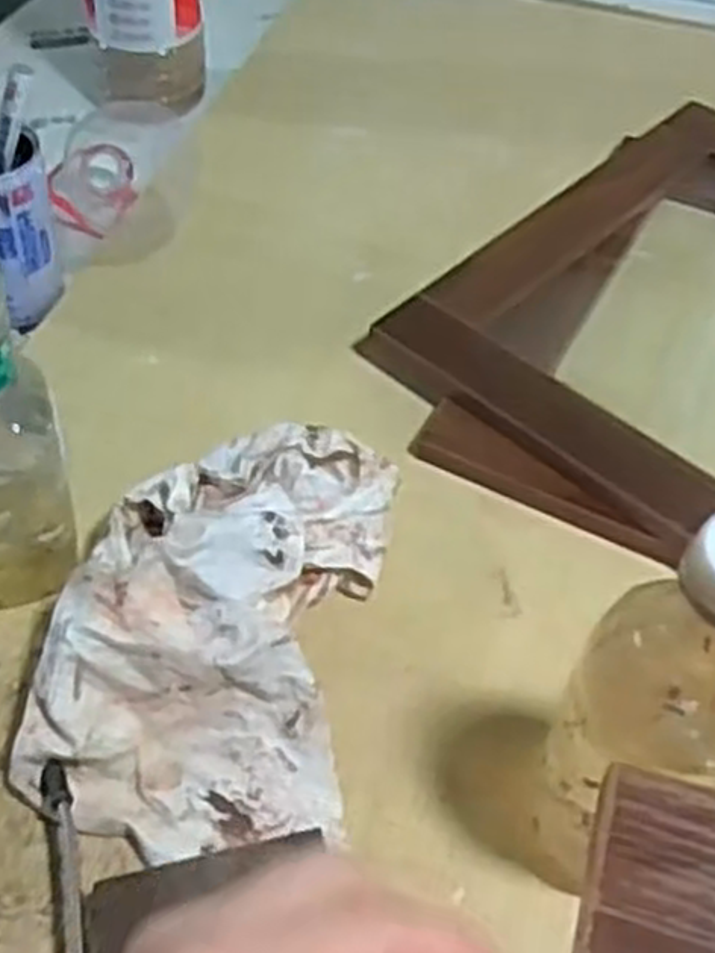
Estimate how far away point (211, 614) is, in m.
0.53
